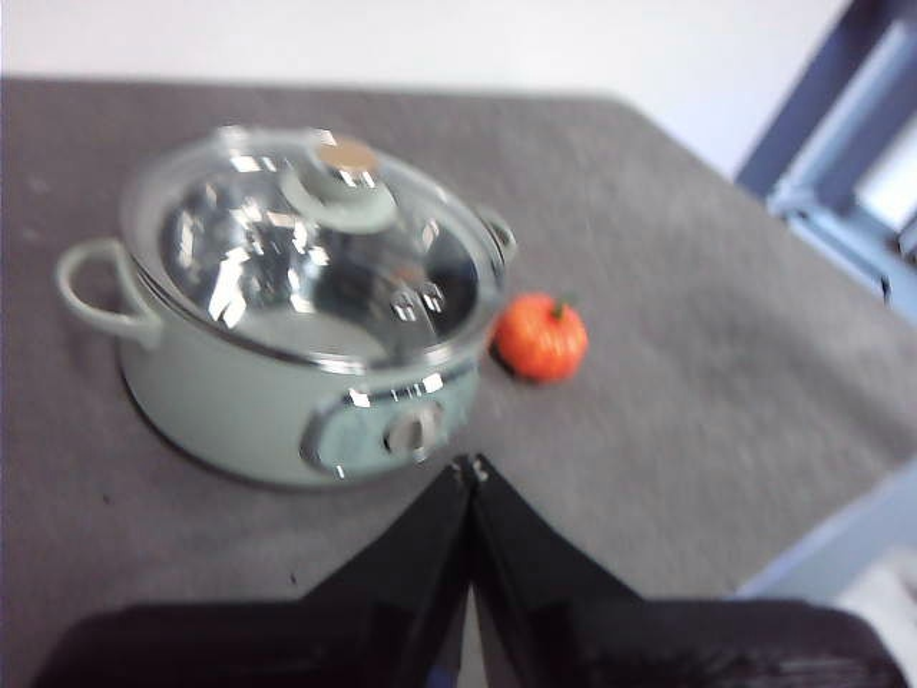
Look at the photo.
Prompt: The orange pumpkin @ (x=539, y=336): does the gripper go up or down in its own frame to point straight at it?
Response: Move down.

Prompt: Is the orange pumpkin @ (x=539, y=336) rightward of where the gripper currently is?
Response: yes

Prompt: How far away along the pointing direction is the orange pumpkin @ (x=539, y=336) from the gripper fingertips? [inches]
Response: About 16.3 in, forward only.

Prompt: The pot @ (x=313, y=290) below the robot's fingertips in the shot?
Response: No.

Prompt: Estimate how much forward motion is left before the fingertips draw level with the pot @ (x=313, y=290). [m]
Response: Close to 0.396 m.

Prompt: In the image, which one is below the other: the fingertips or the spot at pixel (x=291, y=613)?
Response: In the image, the spot at pixel (x=291, y=613) is below the fingertips.

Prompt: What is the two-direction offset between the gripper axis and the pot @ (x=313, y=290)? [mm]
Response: Move the gripper 127 mm left and 72 mm down.

